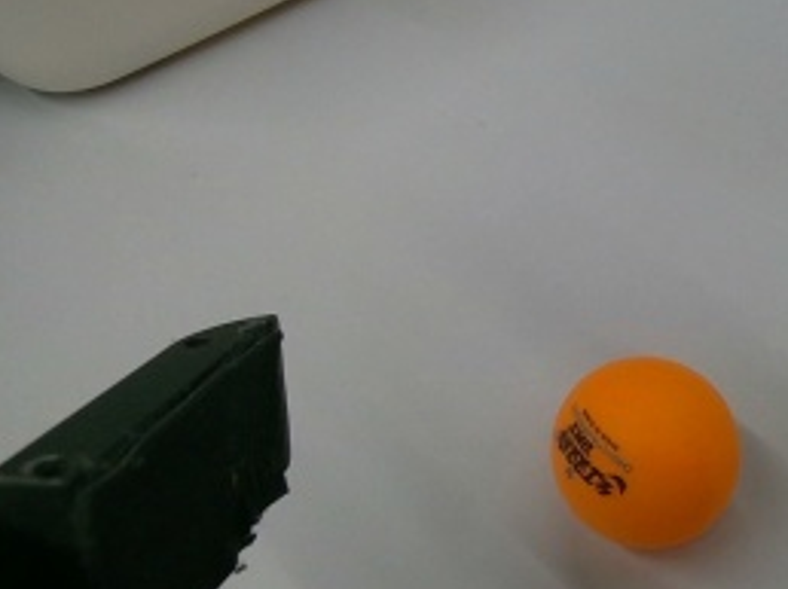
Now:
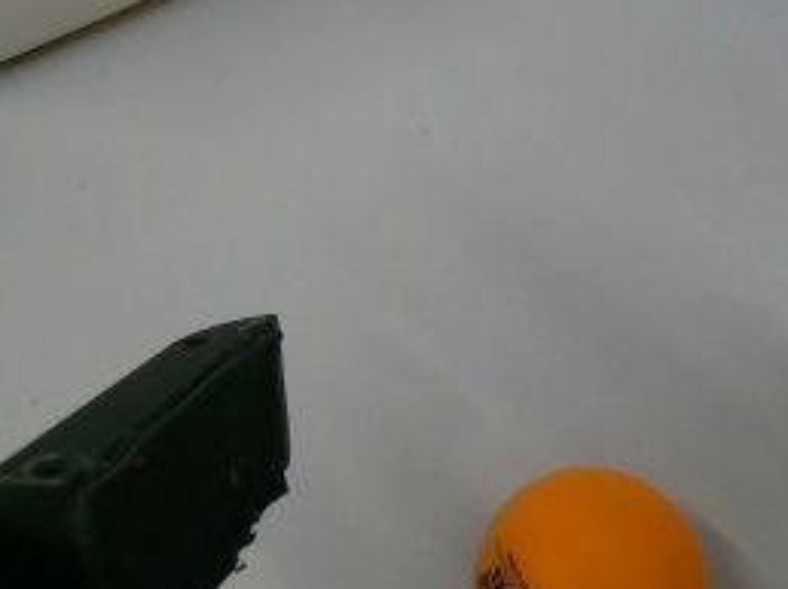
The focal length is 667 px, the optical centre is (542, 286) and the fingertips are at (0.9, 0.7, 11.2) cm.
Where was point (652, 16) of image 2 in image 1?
[674, 27]
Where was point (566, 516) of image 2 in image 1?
[627, 383]
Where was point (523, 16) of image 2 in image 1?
[562, 29]
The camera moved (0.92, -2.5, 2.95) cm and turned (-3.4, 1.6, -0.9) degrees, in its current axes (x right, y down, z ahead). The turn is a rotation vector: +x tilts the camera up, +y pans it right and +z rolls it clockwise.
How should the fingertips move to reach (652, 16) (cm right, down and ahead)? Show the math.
Match in image 1: (674, 27)
Lens distortion: small
With the camera's turn undone = (674, 27) rotated by (3.4, -1.6, 0.9) degrees = (662, -16)
Parallax in y = -16 - 16 = -32 px
Pixels from centre = -16 - 286 = -302 px
Depth = (focal length · move down - pixels from centre · move ahead) / parallax = (667 · (-2.5) - (-302) · 2.95) / (-32) = (-1667.5 - (-890.9)) / (-32) = -776.6 / (-32) = 24.3 cm
Right of the camera = (x - centre x) · depth / focal length = (652 - 542) · 24.3 / 667 = 4.0 cm
Down from the camera = (y - centre y) · depth / focal length = (16 - 286) · 24.3 / 667 = -9.8 cm
From the fingertips = (right, down, depth) - fingertips = (4.0, -9.8, 24.3) - (0.9, 0.7, 11.2) = (3.1, -10.5, 13.1) cm
Would closing now pinch that exact spot? no
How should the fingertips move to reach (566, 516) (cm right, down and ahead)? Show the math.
Match in image 1: (627, 383)
Lens distortion: small
With the camera's turn undone = (627, 383) rotated by (3.4, -1.6, 0.9) degrees = (606, 344)
Parallax in y = 344 - 516 = -172 px
Pixels from centre = 344 - 286 = 58 px
Depth = (focal length · move down - pixels from centre · move ahead) / parallax = (667 · (-2.5) - 58 · 2.95) / (-172) = (-1667.5 - 171.1) / (-172) = -1838.6 / (-172) = 10.7 cm
Right of the camera = (x - centre x) · depth / focal length = (566 - 542) · 10.7 / 667 = 0.4 cm
Down from the camera = (y - centre y) · depth / focal length = (516 - 286) · 10.7 / 667 = 3.7 cm
From the fingertips = (right, down, depth) - fingertips = (0.4, 3.7, 10.7) - (0.9, 0.7, 11.2) = (-0.5, 3.0, -0.5) cm
Would closing now pinch that exact spot? no
